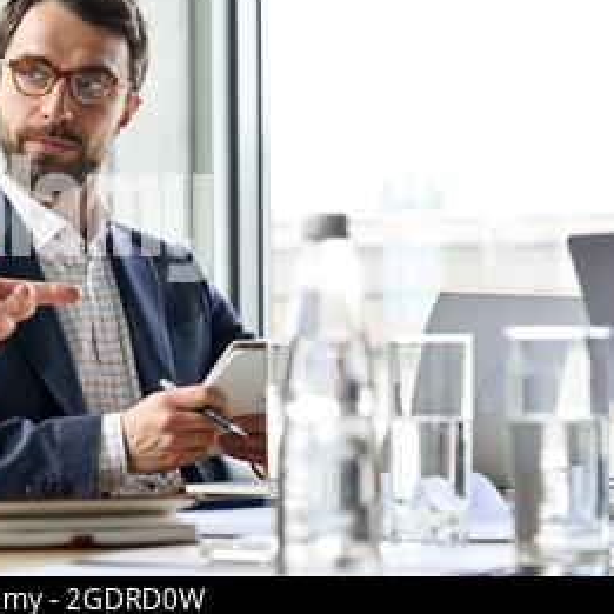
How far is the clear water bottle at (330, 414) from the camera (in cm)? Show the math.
Edge pixels: (330, 213), (327, 571)
True size ≈ 18.0 cm
Size in the image = √((330 - 327)² + (571 - 213)²) = 358 px
Focal length ≈ 2730 px
Depth = focal length · true size / size in the image = 2730 · 18.0 / 358 = 137.3 cm
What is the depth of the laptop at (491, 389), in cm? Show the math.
Edge pixels: (505, 293), (505, 489)
True size ≈ 14.9 cm
Size in the image = 489 - 293 = 196 px
Depth = focal length · true size / size in the image = 2730 · 14.9 / 196 = 207.5 cm
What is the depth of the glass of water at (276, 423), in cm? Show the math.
Edge pixels: (279, 340), (271, 487)
True size ≈ 9.7 cm
Size in the image = √((279 - 271)² + (487 - 340)²) = 147 px
Depth = focal length · true size / size in the image = 2730 · 9.7 / 147 = 180.1 cm
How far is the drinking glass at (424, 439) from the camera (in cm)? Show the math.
Edge pixels: (431, 333), (426, 543)
True size ≈ 12.5 cm
Size in the image = √((431 - 426)² + (543 - 333)²) = 210 px
Depth = focal length · true size / size in the image = 2730 · 12.5 / 210 = 162.5 cm
